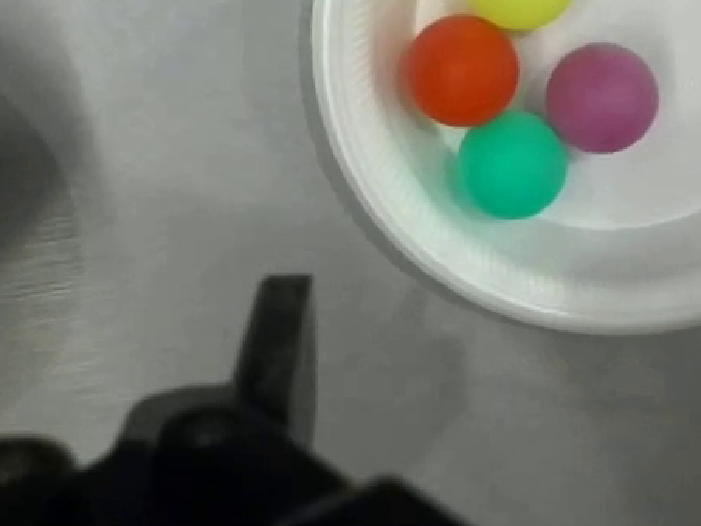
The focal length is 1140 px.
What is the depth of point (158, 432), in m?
0.115
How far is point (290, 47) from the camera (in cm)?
41.5
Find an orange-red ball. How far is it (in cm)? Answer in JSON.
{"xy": [456, 69], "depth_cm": 37.9}
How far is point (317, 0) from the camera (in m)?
0.385
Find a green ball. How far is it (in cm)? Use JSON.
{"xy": [511, 159], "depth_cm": 38.6}
